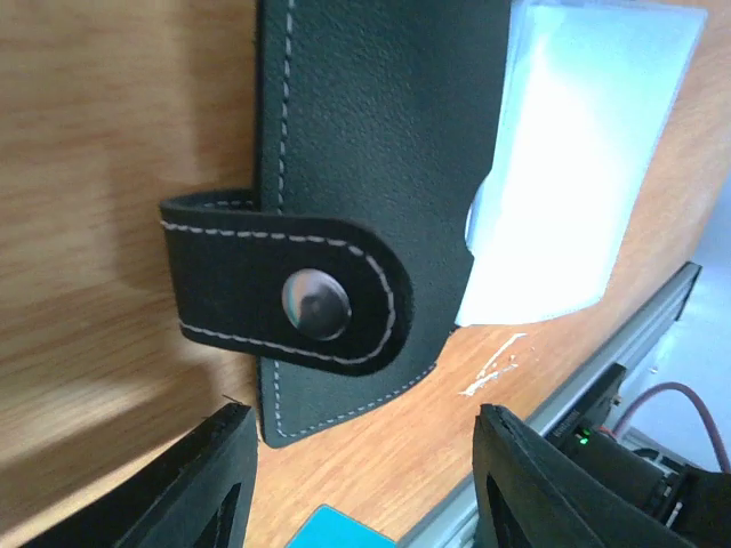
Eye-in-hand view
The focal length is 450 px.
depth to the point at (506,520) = 0.08m
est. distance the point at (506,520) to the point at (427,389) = 0.09m
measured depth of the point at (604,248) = 0.16m
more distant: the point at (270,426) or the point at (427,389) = the point at (427,389)
